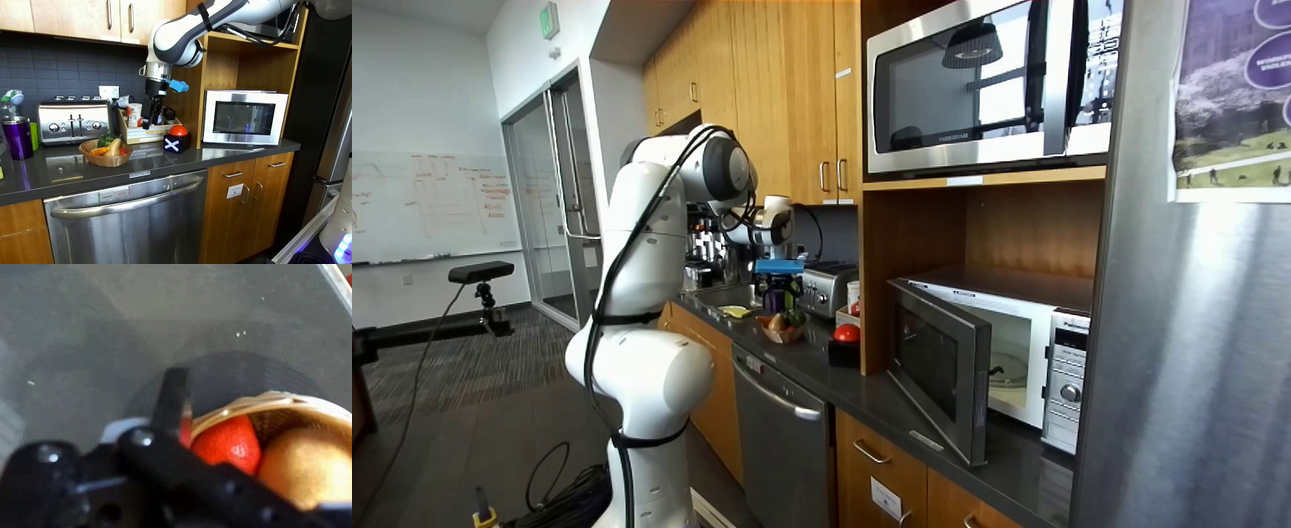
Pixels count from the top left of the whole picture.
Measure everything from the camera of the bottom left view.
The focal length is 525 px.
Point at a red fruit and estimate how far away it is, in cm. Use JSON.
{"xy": [229, 445], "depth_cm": 31.4}
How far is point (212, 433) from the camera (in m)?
0.316
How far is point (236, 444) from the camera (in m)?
0.315
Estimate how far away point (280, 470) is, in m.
0.314
